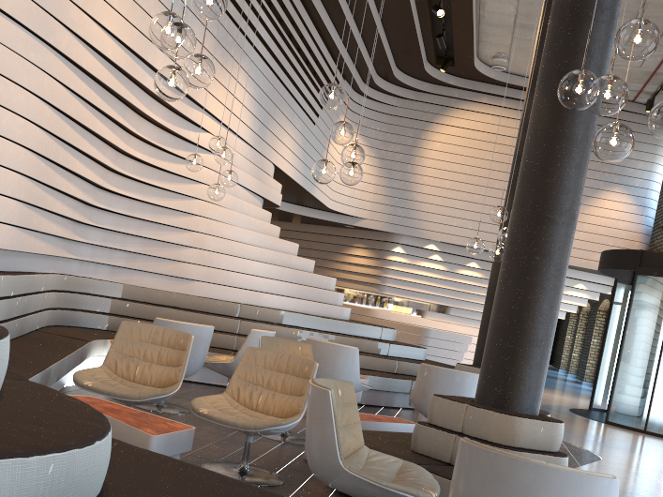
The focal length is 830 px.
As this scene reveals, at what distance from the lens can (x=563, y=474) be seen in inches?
108

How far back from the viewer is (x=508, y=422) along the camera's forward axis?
15.0 feet

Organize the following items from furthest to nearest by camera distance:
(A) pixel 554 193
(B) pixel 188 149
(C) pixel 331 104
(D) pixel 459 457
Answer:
(B) pixel 188 149
(C) pixel 331 104
(A) pixel 554 193
(D) pixel 459 457

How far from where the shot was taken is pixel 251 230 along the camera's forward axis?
1042 cm

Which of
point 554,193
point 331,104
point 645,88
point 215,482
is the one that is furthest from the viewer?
point 645,88

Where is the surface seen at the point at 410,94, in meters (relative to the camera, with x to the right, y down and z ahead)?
(1.57, -3.09, 17.20)

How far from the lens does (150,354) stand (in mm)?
5503

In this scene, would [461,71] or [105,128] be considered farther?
[461,71]

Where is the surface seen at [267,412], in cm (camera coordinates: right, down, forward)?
(-40, 104, 516)

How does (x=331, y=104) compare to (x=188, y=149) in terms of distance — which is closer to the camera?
(x=331, y=104)

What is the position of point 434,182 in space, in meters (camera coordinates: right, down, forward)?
(2.08, -1.33, 17.26)

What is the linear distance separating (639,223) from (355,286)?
5.90 m

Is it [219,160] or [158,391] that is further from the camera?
[219,160]

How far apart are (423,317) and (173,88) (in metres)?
14.8

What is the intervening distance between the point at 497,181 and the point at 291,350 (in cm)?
1131

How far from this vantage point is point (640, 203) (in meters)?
17.5

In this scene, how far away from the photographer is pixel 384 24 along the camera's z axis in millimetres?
14194

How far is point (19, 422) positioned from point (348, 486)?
2.09 metres

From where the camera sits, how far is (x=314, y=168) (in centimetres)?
570

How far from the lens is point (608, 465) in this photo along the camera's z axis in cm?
848

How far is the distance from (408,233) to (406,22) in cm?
471

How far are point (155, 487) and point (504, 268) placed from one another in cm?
316

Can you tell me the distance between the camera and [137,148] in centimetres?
801
